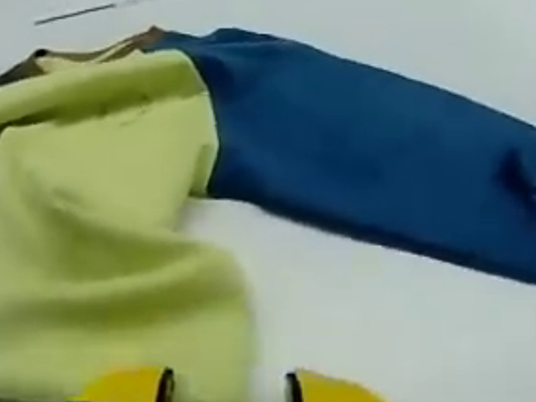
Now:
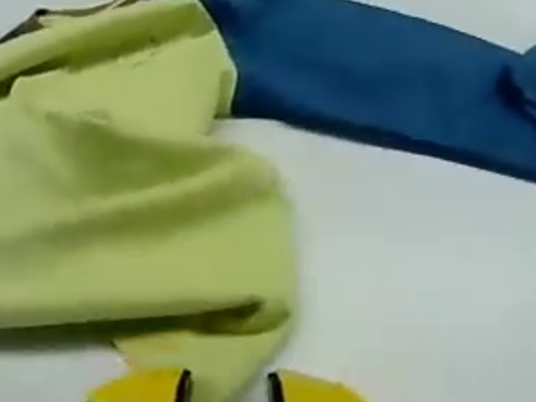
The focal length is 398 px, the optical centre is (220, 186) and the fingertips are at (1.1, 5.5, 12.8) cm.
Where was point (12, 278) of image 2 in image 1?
out of view
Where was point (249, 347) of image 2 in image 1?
out of view
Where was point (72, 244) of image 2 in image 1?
[39, 323]
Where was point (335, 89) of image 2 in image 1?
[321, 170]
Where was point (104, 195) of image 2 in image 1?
[69, 279]
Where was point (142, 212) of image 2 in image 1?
[102, 303]
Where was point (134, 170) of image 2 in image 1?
[96, 259]
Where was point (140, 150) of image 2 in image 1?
[102, 238]
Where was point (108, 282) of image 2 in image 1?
[63, 366]
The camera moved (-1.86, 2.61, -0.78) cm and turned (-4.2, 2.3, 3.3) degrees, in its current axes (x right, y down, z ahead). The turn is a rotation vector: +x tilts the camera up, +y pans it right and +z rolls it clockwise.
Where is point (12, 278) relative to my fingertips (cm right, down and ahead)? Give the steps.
In image 1: out of view, so can't triangulate
Depth by eye ≈ 14.8 cm
Right of the camera ≈ -8.7 cm
Down from the camera ≈ 3.9 cm
From the fingertips = (right, down, depth) - fingertips = (-8.7, 3.9, 14.8) - (1.1, 5.5, 12.8) = (-9.8, -1.6, 2.0) cm
Between the fingers? no
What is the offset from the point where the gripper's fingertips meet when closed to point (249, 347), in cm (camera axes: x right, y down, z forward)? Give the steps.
In image 1: out of view, so can't triangulate
Depth by eye ≈ 12.4 cm
Right of the camera ≈ 1.0 cm
Down from the camera ≈ 5.3 cm
From the fingertips = (right, down, depth) - fingertips = (1.0, 5.3, 12.4) - (1.1, 5.5, 12.8) = (-0.1, -0.2, -0.4) cm
Between the fingers? yes
